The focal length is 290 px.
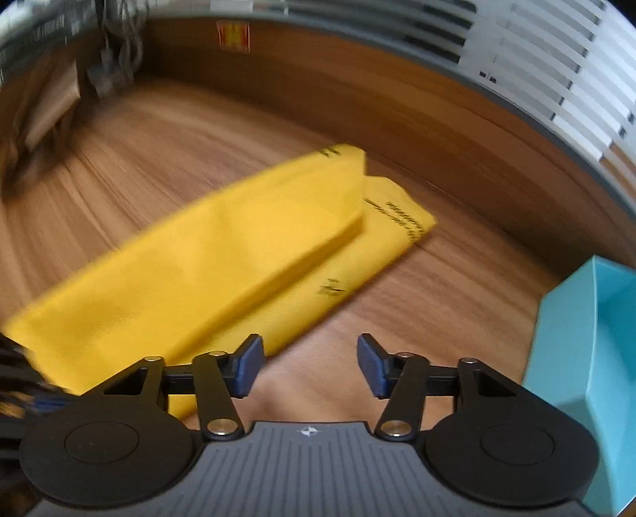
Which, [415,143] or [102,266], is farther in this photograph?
[415,143]

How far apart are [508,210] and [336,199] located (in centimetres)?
20.8

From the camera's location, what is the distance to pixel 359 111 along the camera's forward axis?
0.30 m

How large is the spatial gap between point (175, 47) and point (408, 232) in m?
0.49

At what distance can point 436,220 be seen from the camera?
0.28m

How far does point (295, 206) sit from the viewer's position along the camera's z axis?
0.23 m

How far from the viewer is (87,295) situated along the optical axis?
182 mm

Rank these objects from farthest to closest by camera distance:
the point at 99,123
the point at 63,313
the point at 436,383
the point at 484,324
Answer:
the point at 99,123
the point at 484,324
the point at 63,313
the point at 436,383

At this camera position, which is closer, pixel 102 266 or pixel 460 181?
pixel 102 266

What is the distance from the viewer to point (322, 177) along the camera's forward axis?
0.831 ft

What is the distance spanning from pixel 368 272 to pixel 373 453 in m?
0.18

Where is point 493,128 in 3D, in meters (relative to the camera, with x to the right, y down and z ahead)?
(0.183, -0.140, 0.224)

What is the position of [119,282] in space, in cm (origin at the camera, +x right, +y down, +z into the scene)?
(-14.7, 0.9, 19.4)

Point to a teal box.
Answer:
(588, 341)

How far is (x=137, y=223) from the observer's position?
262mm

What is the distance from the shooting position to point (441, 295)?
0.24 m

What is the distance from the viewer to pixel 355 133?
1.068 feet

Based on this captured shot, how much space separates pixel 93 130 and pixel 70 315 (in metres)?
0.38
